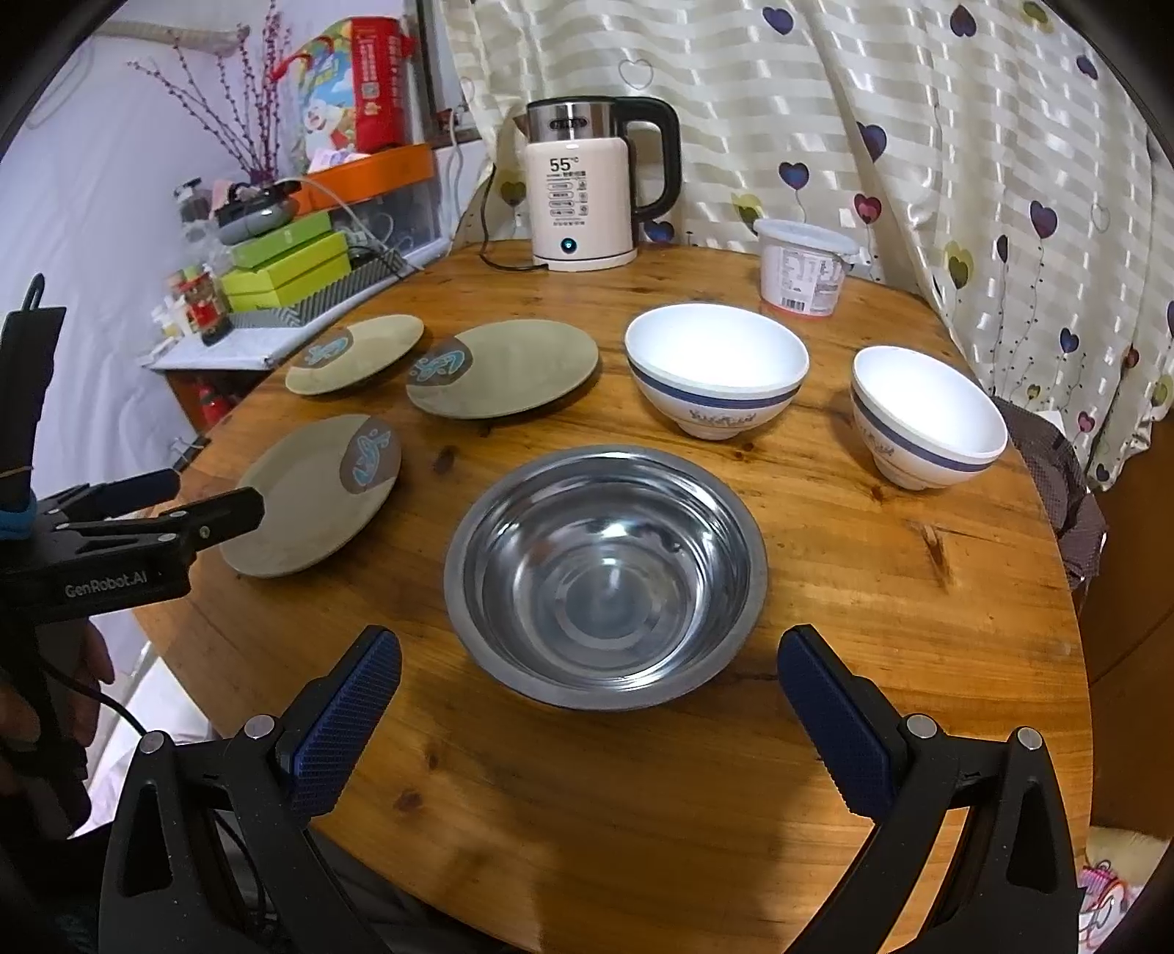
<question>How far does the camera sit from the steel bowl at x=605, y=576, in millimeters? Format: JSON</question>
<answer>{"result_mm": 209}</answer>
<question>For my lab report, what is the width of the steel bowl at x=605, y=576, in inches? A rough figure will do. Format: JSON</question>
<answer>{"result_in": 5}</answer>
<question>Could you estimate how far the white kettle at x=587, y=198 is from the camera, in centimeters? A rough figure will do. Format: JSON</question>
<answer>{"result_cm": 46}</answer>
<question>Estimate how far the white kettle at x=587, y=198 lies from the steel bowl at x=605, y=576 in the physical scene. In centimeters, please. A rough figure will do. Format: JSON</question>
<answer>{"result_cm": 47}</answer>
